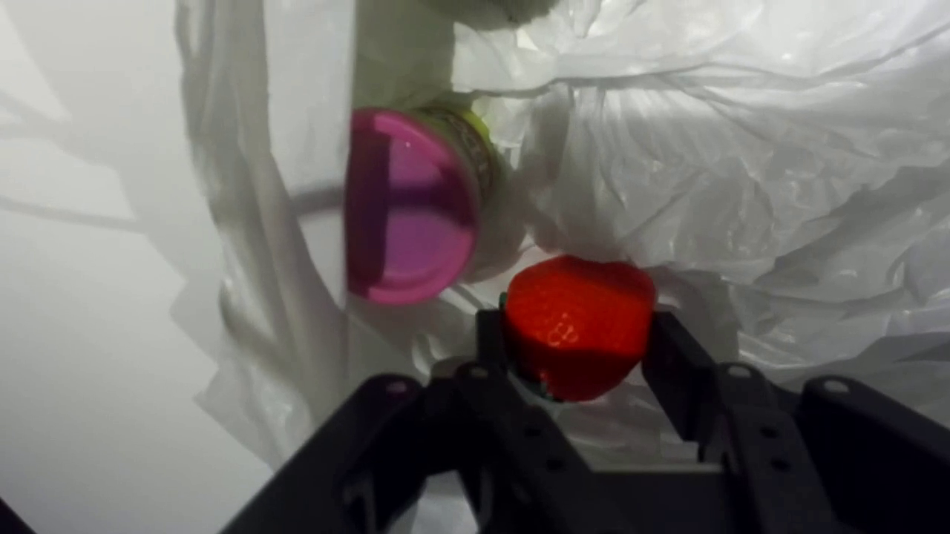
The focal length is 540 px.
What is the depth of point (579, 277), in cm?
14.7
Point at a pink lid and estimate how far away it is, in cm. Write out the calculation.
Position in the image: (410, 202)
Endpoints: (408, 303), (414, 119)
Apparent size = sqrt((414 - 408)^2 + (303 - 119)^2) = 184 px
Physical size ≈ 4.5 cm
Distance = focal length * physical size / apparent size = 540 * 4.5 / 184 = 13.2 cm
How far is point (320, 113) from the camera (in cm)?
10.4
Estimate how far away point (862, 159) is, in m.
0.141
